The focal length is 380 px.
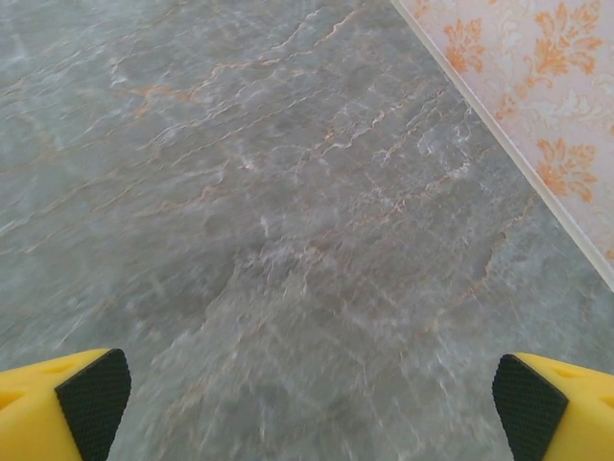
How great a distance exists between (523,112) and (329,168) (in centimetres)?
19.4

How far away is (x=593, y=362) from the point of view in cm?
19.9

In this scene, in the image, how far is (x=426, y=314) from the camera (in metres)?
0.20

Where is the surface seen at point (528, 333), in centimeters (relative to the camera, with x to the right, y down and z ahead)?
(11.8, 5.7, 20.1)

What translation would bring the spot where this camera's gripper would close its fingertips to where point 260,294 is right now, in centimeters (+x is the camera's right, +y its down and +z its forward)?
(-2.6, -0.1, 9.6)

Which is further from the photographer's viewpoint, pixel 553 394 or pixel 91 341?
pixel 91 341

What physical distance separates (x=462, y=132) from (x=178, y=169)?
0.623ft

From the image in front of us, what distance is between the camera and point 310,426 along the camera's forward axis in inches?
6.57

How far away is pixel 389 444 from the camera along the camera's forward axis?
168 millimetres

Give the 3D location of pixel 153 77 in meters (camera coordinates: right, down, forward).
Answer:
(-0.102, -0.097, 0.241)

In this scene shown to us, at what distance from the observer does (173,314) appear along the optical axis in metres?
0.18

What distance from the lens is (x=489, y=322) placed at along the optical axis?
0.658 feet

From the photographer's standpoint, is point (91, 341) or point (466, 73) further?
point (466, 73)

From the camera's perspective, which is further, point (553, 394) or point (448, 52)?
point (448, 52)

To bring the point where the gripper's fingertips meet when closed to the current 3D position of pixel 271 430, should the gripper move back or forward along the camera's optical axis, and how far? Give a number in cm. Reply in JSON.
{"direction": "forward", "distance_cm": 7.1}

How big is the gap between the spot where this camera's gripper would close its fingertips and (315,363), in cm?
9.1

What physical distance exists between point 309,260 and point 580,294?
6.32 inches

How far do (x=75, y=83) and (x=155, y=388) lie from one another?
0.625ft

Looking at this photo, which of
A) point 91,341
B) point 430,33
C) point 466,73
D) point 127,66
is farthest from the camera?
point 430,33

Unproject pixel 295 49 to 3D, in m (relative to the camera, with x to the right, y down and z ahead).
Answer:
(-0.011, -0.129, 0.272)

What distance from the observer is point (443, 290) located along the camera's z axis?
205mm

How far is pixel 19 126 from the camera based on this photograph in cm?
21.2

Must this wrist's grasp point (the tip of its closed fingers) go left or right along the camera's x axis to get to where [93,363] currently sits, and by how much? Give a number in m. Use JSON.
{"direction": "left", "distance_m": 0.048}

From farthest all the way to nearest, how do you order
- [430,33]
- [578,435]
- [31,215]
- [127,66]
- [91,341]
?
[430,33] > [127,66] > [31,215] > [91,341] > [578,435]

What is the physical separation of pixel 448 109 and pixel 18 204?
271mm

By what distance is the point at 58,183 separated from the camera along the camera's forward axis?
0.20m
